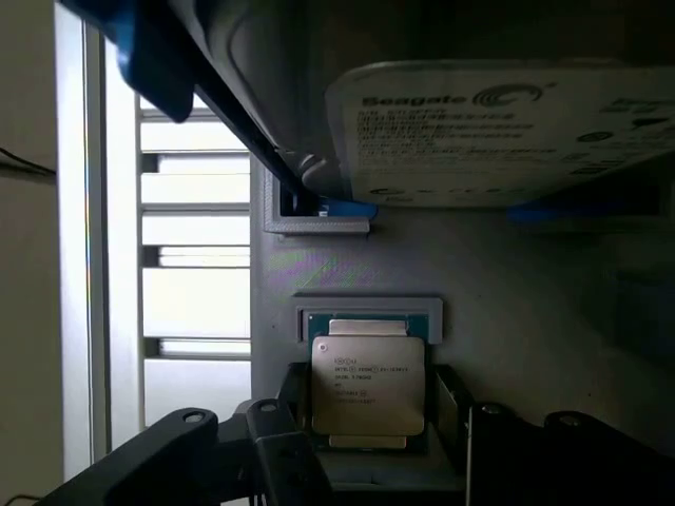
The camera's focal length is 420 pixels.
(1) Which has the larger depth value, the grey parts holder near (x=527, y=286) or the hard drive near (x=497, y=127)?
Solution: the grey parts holder
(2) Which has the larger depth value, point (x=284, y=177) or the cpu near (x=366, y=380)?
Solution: the cpu near (x=366, y=380)
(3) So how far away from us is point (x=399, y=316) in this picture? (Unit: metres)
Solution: It's roughly 0.150 m from the lens.
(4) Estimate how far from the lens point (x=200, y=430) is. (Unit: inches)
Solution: I'd say 3.7 in.
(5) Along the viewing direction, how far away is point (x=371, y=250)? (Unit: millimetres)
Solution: About 161 mm from the camera.
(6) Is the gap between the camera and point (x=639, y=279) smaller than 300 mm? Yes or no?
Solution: yes
